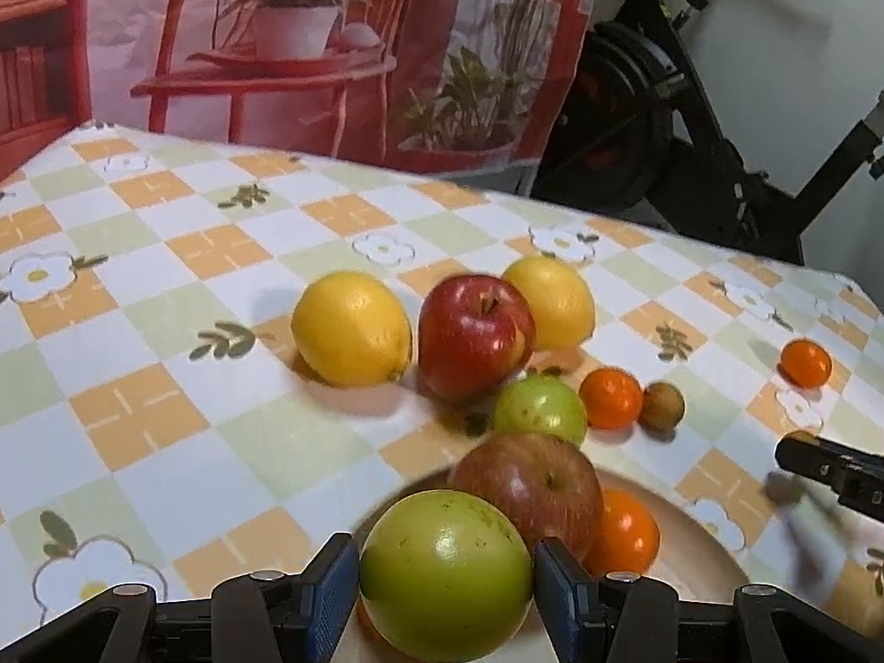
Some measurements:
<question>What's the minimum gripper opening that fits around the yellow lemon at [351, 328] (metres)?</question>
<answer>0.055 m.</answer>
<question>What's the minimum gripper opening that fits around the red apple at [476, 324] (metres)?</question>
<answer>0.057 m.</answer>
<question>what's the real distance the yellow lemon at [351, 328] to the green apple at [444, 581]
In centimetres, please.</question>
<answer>17.9 cm.</answer>
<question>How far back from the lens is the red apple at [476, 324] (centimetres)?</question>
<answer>29.7 cm.</answer>
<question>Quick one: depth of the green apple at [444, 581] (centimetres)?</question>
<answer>13.7 cm.</answer>
